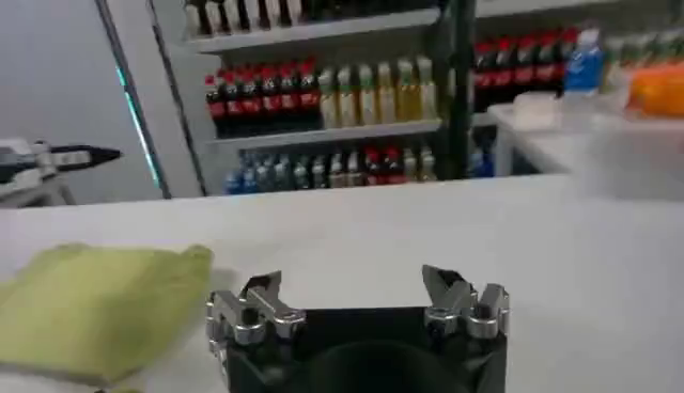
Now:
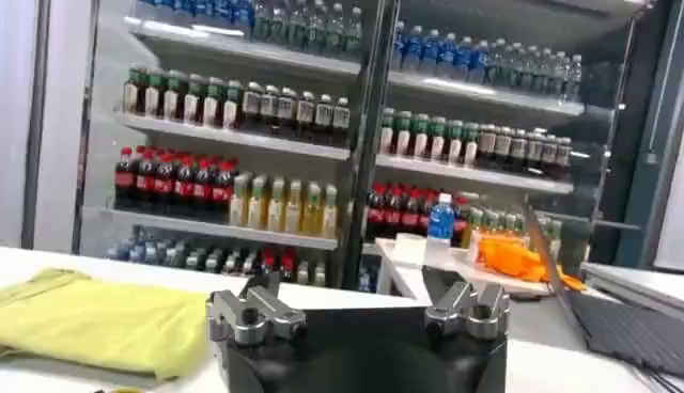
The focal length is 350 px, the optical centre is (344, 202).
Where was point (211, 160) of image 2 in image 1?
[289, 65]
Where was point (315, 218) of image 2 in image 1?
[413, 100]
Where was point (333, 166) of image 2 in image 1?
[422, 33]
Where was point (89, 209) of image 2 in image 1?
[199, 145]
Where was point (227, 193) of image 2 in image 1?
[315, 96]
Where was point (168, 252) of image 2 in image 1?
[276, 168]
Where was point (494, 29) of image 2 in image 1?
out of view
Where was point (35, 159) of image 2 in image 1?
[139, 109]
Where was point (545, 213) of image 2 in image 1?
out of view
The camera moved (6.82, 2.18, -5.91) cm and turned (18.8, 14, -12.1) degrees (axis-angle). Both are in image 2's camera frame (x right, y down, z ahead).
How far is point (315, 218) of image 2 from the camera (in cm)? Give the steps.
Match in image 1: (413, 100)
Lens distortion: small
With the camera's turn undone = (413, 100) rotated by (-18.8, -14, 12.1) degrees = (332, 225)
Disparity in x = 332 - 315 = 17 px
Pixels from centre = 332 - 344 = -12 px
Depth = (focal length × move right - pixels from centre × move ahead) / disparity = (350 × 6.82 - (-12) × (-5.91)) / 17 = (2387 - 70.92) / 17 = 2316.08 / 17 = 136.2 cm
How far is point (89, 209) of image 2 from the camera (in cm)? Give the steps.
Match in image 1: (199, 145)
Lens distortion: small
With the camera's turn undone = (199, 145) rotated by (-18.8, -14, 12.1) degrees = (94, 218)
Disparity in y = 218 - 209 = 9 px, too small to triangulate
Depth ≈ 122.7 cm
